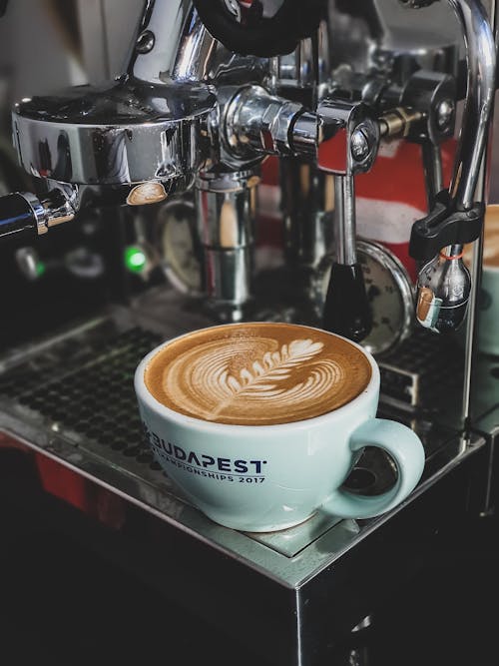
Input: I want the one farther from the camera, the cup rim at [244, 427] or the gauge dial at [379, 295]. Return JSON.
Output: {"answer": "gauge dial"}
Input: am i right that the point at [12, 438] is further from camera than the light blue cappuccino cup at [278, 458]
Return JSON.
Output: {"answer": true}
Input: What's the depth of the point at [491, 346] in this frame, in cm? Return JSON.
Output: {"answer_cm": 69.9}
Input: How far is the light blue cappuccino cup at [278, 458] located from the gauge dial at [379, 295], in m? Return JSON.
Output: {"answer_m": 0.163}
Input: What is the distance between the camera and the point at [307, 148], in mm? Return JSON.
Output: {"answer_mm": 601}
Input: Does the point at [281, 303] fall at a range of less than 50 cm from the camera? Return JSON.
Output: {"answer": false}
